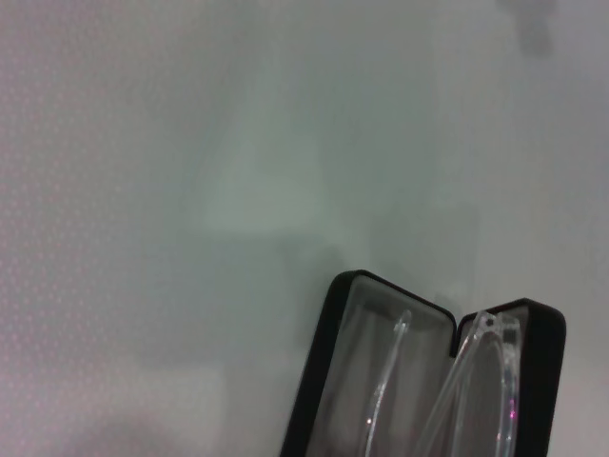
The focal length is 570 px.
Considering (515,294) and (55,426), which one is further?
(515,294)

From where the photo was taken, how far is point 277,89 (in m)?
0.229

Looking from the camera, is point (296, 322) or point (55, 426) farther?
point (296, 322)

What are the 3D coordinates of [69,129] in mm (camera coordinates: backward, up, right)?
(-183, 32, -76)

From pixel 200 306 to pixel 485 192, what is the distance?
16.5cm

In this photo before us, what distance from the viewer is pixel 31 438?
169 mm

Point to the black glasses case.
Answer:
[328,371]

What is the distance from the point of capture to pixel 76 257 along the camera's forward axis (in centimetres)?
18.1

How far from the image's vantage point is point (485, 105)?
0.992ft

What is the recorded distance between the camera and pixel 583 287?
0.336 meters

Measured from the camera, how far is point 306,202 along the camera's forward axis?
23.2 centimetres

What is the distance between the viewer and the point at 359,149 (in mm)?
251

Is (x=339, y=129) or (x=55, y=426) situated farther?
(x=339, y=129)

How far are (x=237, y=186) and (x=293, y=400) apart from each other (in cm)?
8.4

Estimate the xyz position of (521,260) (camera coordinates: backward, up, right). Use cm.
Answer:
(-30.7, -1.6, 11.2)

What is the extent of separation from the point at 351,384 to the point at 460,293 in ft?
0.273

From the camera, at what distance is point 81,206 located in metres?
0.183

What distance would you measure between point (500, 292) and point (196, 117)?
179mm
